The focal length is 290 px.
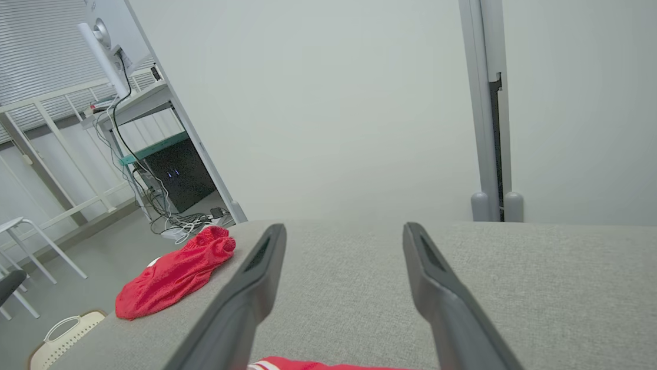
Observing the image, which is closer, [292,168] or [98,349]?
[98,349]

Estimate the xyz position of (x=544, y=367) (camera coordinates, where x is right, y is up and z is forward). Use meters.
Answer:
(0.156, -0.132, 0.200)

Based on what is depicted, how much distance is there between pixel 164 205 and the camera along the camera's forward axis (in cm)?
170.6

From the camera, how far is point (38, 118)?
2.45m

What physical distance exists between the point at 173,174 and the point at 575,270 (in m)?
1.87

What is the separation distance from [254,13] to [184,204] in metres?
1.35

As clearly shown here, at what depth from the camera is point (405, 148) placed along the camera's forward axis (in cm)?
72.7

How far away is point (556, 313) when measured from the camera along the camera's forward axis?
235 mm

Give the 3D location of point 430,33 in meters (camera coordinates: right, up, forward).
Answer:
(0.208, 0.309, 0.579)

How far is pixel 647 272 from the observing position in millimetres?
243

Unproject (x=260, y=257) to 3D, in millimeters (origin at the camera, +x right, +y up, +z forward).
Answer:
(-21, -22, 89)

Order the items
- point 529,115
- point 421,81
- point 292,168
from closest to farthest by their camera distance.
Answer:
point 529,115 → point 421,81 → point 292,168

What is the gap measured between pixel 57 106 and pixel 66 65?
0.38m

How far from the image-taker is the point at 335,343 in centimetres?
28.1

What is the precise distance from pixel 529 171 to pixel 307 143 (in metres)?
0.58

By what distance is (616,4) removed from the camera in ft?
1.35

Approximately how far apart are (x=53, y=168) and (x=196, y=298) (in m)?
2.97

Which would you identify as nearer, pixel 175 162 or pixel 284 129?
pixel 284 129

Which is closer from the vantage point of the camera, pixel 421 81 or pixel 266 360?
pixel 266 360

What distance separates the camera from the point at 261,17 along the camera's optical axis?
0.76 m

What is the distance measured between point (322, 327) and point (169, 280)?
0.943 ft

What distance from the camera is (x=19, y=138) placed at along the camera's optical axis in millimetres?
2454

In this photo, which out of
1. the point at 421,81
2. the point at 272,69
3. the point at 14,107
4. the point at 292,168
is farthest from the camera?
the point at 14,107
